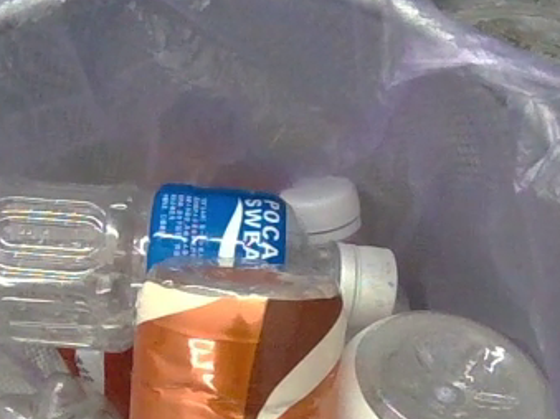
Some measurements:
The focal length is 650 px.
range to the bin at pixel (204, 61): 206 mm
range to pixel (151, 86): 216 mm
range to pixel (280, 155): 235 mm
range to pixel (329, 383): 173 mm
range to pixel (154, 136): 233 mm
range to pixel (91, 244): 215 mm
